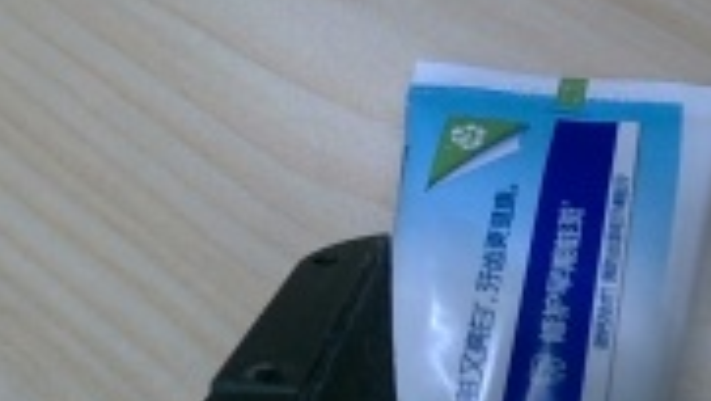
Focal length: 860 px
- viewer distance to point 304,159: 16.4 cm
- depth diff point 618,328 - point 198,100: -5.4 cm
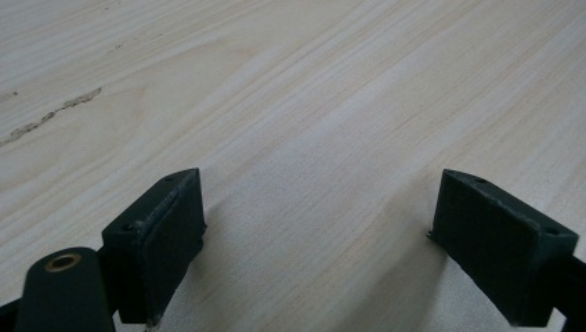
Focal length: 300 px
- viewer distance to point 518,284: 6.2 cm
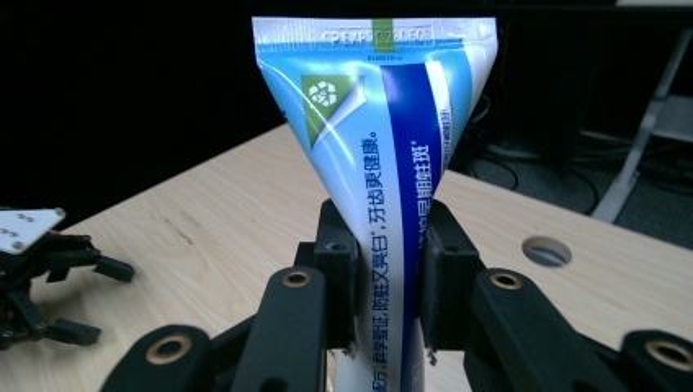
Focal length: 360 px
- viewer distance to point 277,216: 49.1 cm
